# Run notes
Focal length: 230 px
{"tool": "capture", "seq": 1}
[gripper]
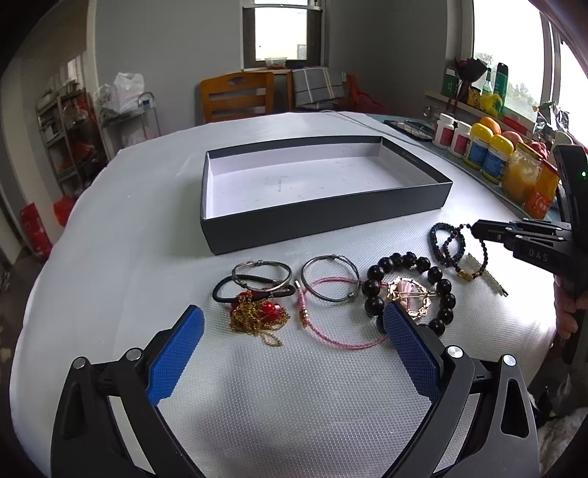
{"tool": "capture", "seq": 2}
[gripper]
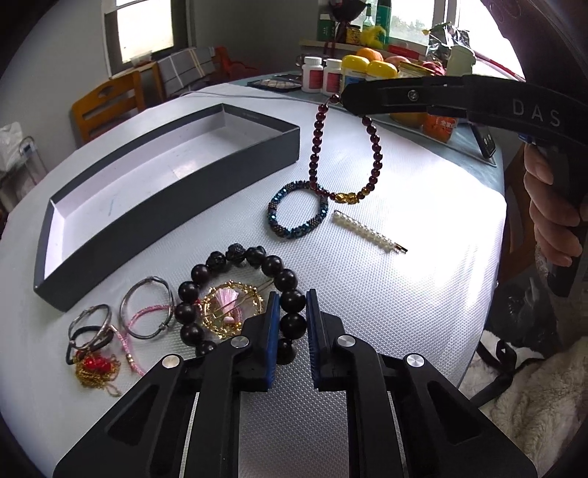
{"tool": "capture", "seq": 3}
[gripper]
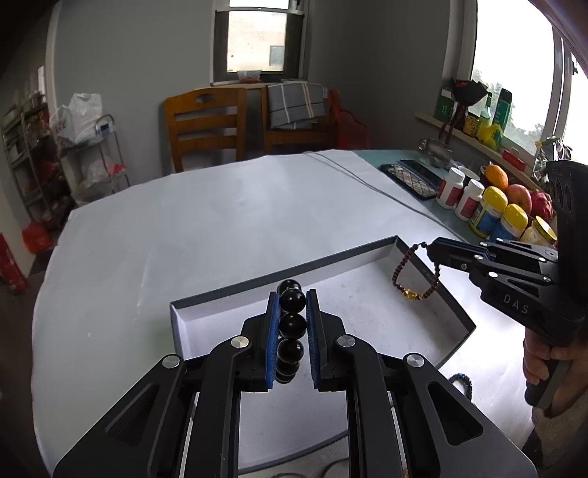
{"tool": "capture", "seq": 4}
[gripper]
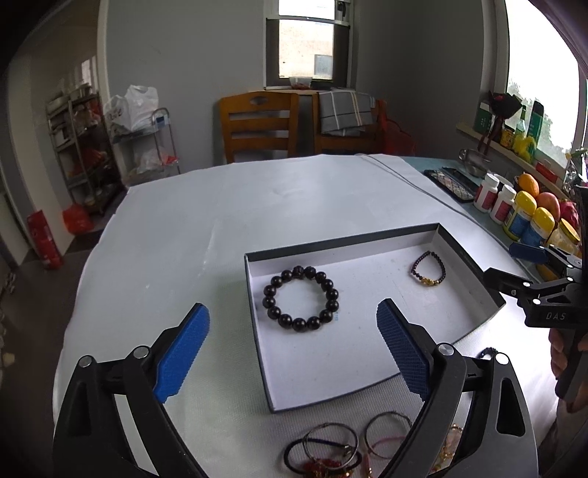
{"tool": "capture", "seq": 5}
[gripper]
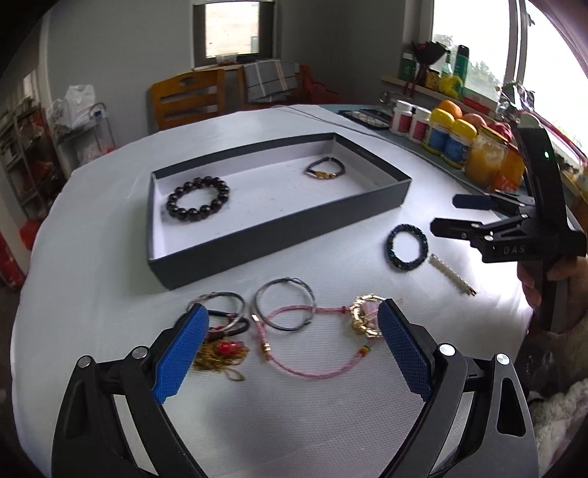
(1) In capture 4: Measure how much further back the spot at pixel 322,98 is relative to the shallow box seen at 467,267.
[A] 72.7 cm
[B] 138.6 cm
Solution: [A] 72.7 cm
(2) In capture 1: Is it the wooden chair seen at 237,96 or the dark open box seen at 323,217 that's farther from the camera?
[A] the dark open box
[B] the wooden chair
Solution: [B] the wooden chair
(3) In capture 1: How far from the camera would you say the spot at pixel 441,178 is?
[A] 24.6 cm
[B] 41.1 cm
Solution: [A] 24.6 cm
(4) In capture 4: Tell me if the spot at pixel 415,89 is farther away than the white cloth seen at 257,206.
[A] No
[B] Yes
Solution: [B] Yes
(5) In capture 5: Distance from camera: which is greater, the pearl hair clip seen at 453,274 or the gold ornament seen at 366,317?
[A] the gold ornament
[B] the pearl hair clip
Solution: [B] the pearl hair clip
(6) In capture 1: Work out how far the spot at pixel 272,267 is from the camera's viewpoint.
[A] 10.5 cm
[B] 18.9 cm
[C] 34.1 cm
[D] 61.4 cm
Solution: [B] 18.9 cm
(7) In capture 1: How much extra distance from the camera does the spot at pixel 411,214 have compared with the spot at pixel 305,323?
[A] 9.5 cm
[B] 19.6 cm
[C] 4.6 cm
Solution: [A] 9.5 cm
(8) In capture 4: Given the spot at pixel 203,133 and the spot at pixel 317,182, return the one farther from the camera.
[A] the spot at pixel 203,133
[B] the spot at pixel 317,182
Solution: [A] the spot at pixel 203,133
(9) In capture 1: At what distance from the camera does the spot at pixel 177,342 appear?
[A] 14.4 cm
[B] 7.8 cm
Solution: [B] 7.8 cm
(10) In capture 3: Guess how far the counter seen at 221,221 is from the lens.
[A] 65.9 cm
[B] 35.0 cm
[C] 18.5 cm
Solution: [B] 35.0 cm
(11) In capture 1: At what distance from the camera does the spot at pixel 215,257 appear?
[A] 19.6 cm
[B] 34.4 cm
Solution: [A] 19.6 cm
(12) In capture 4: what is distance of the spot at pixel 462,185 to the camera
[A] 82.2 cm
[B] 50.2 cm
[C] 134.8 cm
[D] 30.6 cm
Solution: [B] 50.2 cm
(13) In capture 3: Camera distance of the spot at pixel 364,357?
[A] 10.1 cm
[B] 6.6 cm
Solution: [B] 6.6 cm
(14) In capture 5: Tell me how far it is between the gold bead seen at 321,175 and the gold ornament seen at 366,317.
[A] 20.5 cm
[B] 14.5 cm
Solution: [A] 20.5 cm
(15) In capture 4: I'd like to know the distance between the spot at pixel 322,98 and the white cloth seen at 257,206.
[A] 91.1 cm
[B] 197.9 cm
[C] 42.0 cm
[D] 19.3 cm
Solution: [A] 91.1 cm
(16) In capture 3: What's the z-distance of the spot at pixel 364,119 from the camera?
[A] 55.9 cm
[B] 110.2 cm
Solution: [B] 110.2 cm
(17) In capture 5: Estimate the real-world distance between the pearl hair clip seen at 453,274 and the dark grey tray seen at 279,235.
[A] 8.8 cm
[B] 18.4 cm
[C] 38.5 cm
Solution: [B] 18.4 cm
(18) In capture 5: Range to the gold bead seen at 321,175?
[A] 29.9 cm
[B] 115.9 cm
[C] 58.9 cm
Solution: [A] 29.9 cm
